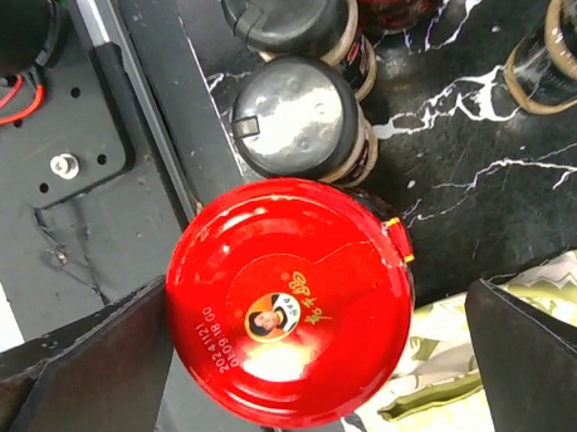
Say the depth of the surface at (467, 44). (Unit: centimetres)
24
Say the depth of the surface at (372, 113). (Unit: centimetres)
25
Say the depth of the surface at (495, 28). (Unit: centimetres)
23
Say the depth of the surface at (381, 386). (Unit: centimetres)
12
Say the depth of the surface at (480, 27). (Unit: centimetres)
24
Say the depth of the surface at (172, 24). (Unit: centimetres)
28
